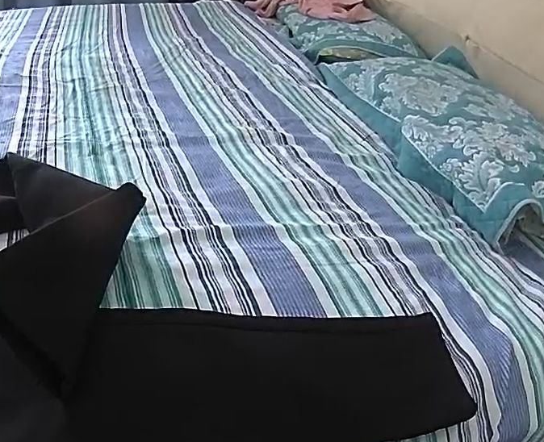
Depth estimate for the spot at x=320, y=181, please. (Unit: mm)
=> 744 millimetres
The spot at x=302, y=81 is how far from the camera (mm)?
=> 1118 millimetres
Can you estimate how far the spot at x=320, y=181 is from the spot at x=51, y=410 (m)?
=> 0.519 metres
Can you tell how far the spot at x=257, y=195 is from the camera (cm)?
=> 68.2 centimetres
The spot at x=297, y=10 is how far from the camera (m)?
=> 1.565 metres
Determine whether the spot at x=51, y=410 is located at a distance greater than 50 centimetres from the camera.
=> nope
